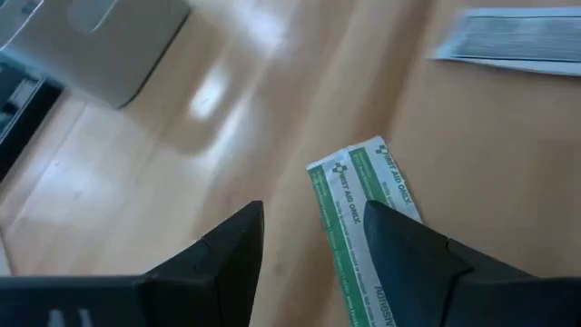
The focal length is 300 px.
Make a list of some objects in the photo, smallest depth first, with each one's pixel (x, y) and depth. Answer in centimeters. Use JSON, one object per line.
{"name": "green white bandage packet", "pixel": [342, 182], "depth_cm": 10.7}
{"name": "gray plastic bin", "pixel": [105, 50], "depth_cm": 21.8}
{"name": "black plastic object", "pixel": [18, 123], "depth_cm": 33.1}

